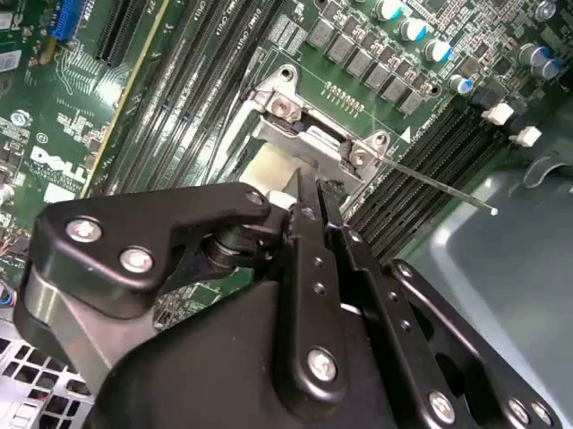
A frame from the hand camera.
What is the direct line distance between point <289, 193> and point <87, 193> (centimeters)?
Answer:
11.9
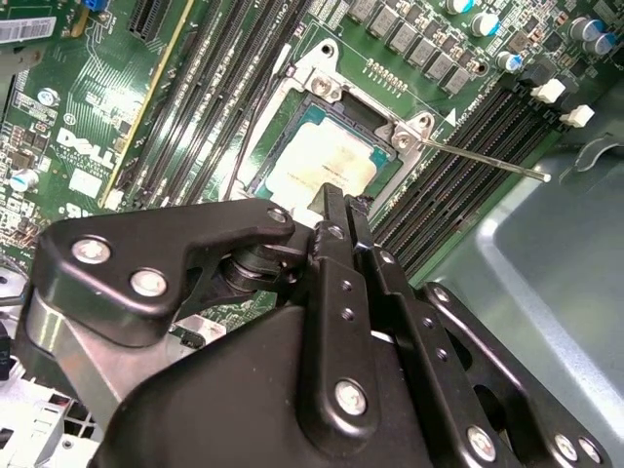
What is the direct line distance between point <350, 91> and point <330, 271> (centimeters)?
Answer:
10.0
